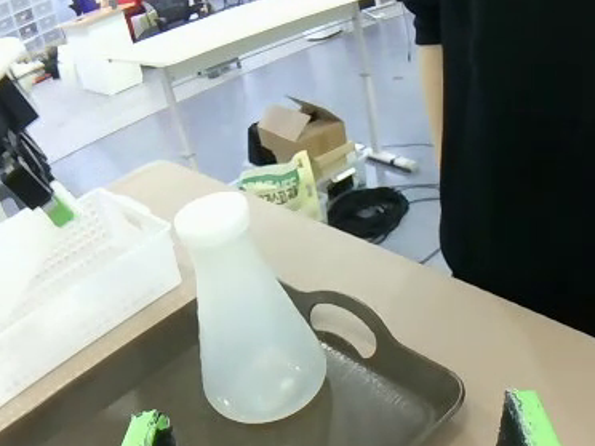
the tray near <359, 403> vs point <304, 248> farther: point <304, 248>
viewer distance to point <347, 390>: 44 centimetres
camera depth of point <179, 384>: 49 centimetres
